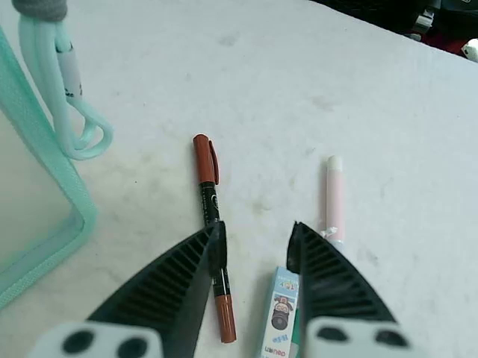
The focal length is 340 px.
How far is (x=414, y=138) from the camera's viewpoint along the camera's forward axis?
28.5 centimetres

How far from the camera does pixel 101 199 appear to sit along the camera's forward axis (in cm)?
21.7

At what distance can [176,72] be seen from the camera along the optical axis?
0.903 feet

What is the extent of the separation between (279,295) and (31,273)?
0.14 metres

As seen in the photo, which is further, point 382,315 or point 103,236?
point 103,236

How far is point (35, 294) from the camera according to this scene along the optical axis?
187 mm

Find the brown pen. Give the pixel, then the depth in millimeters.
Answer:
(210, 216), 217 millimeters

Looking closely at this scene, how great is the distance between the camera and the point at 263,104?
276 millimetres

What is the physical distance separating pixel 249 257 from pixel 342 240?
0.06 meters

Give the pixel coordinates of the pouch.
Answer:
(37, 202)

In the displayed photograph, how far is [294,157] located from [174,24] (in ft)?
0.54

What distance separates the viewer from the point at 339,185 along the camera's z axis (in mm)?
244

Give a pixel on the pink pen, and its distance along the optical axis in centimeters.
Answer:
(334,194), 24.1 centimeters

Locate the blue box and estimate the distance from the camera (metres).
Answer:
(280,307), 0.189 metres

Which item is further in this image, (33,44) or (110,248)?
(110,248)

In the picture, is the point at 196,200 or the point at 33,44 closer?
the point at 33,44

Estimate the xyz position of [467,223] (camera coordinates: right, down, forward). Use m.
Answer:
(0.166, 0.033, 0.254)

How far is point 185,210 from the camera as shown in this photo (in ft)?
0.73

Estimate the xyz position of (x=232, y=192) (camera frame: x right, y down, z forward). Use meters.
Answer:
(-0.010, 0.010, 0.235)

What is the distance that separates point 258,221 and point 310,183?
0.166ft

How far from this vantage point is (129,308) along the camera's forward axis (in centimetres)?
8.6
